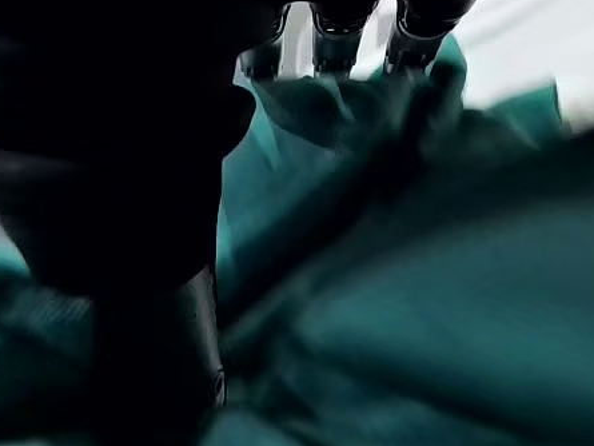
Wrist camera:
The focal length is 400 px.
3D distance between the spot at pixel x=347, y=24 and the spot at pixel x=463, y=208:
5.8 cm
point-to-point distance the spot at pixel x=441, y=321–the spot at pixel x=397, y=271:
1.5 cm
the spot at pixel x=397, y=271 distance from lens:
10.3 cm
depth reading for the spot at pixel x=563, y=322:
8.8 cm
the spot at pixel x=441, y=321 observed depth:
9.4 cm
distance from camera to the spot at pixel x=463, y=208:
10.7 cm
